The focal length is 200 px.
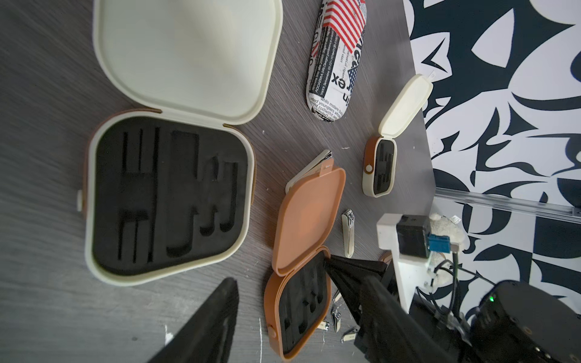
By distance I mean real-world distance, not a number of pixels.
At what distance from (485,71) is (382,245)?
0.54m

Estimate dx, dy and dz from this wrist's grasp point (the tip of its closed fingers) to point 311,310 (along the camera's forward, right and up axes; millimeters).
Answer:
(186, 23, -125)

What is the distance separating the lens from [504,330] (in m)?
0.15

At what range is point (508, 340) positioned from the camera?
0.502ft

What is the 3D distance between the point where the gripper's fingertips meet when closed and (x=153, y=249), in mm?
108

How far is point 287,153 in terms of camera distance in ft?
0.78

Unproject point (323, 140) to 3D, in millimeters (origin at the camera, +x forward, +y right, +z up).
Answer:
(281, 41, 46)

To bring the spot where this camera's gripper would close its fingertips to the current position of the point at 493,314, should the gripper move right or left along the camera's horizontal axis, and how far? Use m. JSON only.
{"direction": "right", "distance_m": 0.160}

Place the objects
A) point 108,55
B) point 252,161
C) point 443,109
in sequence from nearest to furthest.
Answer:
1. point 108,55
2. point 252,161
3. point 443,109

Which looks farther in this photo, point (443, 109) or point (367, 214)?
point (443, 109)

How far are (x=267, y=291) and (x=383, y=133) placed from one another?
30.6cm

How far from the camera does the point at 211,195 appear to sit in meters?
0.17

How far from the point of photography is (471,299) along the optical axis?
68.9 centimetres

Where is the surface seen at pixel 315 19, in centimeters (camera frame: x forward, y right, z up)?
(24.4, 2.5, 17.6)

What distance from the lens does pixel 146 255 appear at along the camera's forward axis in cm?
13.8

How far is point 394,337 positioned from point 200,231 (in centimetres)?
14.7

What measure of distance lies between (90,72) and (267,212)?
169 millimetres

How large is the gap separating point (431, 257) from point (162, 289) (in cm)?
24.0

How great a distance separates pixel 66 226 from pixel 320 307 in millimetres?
288

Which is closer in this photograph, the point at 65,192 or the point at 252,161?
the point at 65,192

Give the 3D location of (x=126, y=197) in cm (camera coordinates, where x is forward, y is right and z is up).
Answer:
(12.8, -10.7, -1.3)

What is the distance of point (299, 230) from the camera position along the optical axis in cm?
23.0

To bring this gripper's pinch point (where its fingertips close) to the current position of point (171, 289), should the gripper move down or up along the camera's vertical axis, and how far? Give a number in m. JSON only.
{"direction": "down", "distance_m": 0.036}

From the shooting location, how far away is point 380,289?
8.3 centimetres

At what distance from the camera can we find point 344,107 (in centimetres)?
24.5

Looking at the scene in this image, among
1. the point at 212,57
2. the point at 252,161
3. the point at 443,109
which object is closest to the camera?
the point at 212,57

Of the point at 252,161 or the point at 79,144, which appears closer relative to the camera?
the point at 79,144
